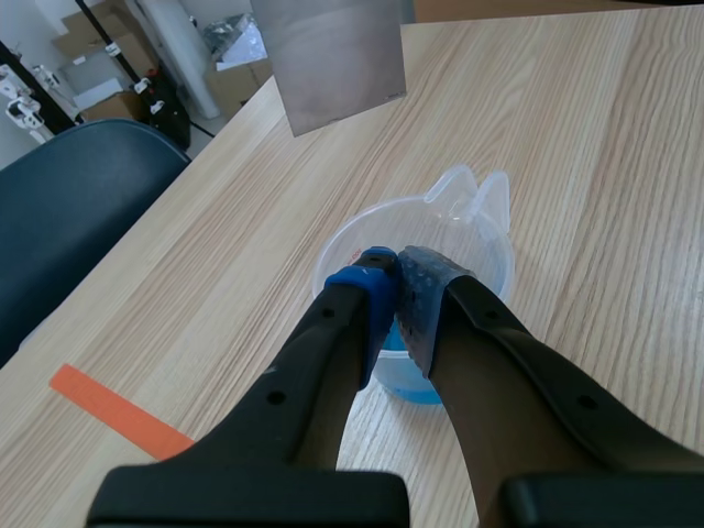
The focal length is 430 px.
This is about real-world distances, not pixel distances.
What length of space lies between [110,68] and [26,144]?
504 mm

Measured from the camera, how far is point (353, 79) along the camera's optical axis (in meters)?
0.143

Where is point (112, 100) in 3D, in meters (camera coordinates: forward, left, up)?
(1.770, 1.004, 0.708)

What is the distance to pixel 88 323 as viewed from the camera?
0.365 meters

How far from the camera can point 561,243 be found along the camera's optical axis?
0.287 metres

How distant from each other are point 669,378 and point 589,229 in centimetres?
10.8

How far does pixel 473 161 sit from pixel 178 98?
2.113 metres

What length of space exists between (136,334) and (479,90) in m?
0.378

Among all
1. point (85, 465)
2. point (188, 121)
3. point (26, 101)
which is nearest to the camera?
point (85, 465)

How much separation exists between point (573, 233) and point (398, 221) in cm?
13.8

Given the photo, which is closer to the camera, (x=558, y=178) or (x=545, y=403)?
(x=545, y=403)

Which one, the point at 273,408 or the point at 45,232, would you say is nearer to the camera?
the point at 273,408

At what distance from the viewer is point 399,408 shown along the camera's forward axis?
0.248 m

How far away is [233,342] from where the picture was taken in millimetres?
311

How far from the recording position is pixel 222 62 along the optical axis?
6.470 feet

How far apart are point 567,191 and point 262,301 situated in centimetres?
23.8

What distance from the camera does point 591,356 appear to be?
0.237 metres

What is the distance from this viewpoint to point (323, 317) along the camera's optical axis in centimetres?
9.2

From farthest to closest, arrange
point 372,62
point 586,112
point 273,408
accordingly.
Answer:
point 586,112 > point 372,62 > point 273,408

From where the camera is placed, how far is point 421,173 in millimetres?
367

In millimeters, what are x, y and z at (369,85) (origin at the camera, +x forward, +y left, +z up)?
(146, -4, 63)

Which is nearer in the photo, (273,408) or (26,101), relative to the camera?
(273,408)

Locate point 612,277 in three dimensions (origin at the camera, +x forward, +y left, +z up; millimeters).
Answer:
(262, -156, -4)
